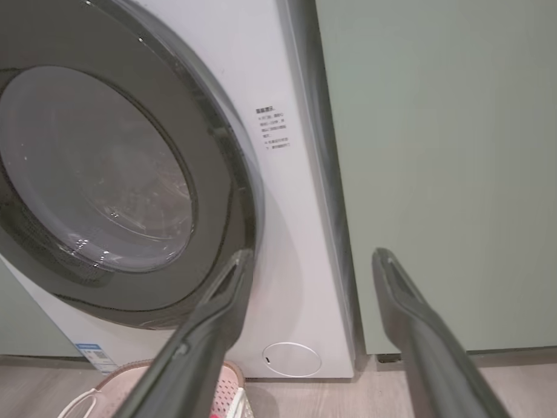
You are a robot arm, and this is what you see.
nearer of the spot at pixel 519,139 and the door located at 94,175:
the spot at pixel 519,139
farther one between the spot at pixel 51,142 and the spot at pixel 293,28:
the spot at pixel 51,142
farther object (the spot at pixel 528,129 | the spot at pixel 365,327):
the spot at pixel 365,327
